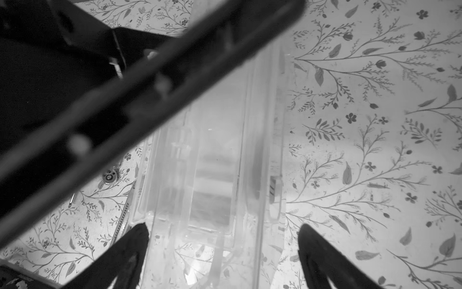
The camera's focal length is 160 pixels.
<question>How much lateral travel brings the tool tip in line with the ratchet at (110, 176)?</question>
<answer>24.1 cm left, roughly.</answer>
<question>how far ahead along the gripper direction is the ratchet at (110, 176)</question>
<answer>Approximately 22.3 cm.</answer>
